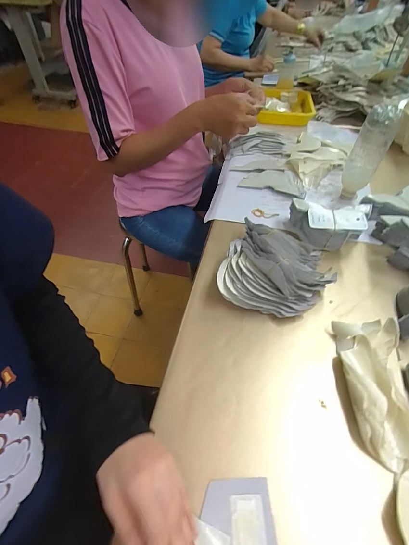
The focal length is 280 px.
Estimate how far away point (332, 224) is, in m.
0.518
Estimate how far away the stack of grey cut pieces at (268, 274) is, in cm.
48.7
